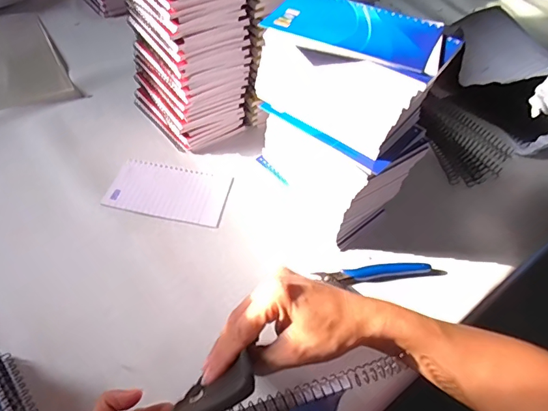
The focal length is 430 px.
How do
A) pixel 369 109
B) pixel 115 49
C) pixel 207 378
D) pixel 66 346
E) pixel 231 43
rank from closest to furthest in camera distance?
pixel 207 378
pixel 369 109
pixel 66 346
pixel 231 43
pixel 115 49

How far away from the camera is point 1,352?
36.5 centimetres

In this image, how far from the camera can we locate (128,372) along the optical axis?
0.370 metres

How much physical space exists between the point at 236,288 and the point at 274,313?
12.4 cm

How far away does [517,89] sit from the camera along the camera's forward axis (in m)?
0.569

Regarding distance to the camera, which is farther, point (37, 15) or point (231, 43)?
point (37, 15)

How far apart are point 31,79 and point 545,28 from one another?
914 millimetres

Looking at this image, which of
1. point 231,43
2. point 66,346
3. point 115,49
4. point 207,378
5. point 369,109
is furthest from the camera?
point 115,49

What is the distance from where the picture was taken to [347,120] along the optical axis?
1.200 ft

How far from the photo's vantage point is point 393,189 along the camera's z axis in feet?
1.499

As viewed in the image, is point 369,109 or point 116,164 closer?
point 369,109

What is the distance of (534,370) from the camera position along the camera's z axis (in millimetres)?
311

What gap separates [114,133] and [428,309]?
0.423 m

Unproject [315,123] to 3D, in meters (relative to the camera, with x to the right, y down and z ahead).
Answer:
(0.037, -0.074, 0.390)

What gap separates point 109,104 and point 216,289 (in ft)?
1.052

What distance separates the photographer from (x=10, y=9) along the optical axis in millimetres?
732

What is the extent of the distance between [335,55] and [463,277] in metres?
0.271

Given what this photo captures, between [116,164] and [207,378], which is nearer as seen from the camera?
[207,378]

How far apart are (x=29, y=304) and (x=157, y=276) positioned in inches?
4.62

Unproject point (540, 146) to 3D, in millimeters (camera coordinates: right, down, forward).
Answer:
(344, -77, 564)

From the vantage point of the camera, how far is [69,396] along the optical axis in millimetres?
350

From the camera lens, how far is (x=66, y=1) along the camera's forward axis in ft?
2.597

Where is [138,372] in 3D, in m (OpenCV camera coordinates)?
(-0.115, 0.142, 0.370)
